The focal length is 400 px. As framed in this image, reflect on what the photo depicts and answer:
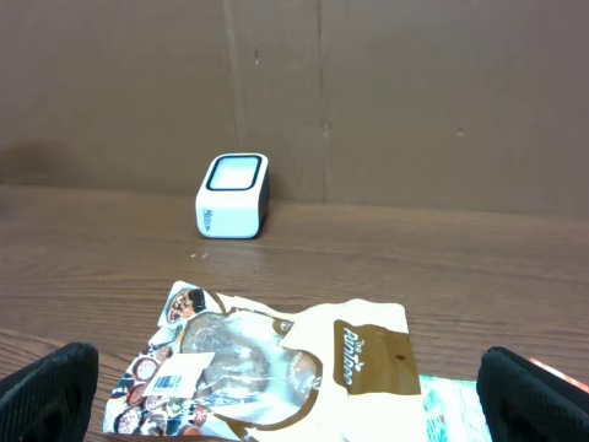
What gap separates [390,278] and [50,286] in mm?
407

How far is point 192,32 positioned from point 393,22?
0.304 m

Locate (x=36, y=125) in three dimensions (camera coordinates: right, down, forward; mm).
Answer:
(-529, -195, 803)

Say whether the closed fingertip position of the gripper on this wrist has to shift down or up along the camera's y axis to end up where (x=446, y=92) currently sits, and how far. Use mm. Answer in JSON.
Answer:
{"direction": "up", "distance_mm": 207}

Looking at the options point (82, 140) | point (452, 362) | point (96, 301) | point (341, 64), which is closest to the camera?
point (452, 362)

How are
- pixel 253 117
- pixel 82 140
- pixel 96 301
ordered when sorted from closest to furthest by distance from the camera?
1. pixel 96 301
2. pixel 253 117
3. pixel 82 140

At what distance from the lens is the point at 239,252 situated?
0.524m

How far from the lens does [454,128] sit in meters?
0.552

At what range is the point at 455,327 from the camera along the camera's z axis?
37.0 cm

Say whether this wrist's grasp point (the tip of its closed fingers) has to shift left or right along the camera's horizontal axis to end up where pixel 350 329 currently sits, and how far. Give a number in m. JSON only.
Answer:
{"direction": "right", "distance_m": 0.047}

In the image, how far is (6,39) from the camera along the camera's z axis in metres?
0.734

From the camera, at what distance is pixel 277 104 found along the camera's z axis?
2.028 ft

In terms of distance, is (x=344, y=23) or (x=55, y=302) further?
(x=344, y=23)

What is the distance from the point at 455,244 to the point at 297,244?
7.92 inches

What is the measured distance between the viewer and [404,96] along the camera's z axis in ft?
1.819

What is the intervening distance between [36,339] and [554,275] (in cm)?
54.5

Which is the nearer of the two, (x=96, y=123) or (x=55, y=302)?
(x=55, y=302)

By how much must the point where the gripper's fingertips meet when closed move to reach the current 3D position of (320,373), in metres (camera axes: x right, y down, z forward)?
(0.020, 0.077, 0.195)

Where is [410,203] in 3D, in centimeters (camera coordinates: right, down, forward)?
(17.9, -2.7, 61.7)

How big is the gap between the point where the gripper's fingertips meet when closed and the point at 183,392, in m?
0.226

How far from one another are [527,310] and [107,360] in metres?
0.399

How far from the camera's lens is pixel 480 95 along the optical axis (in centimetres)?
52.5

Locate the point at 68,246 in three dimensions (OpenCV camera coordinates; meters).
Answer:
(-0.329, 0.037, 0.573)

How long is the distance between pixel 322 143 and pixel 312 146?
0.017 meters

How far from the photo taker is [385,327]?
0.338 m

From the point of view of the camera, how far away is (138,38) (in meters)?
0.645

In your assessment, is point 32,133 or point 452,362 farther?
point 32,133
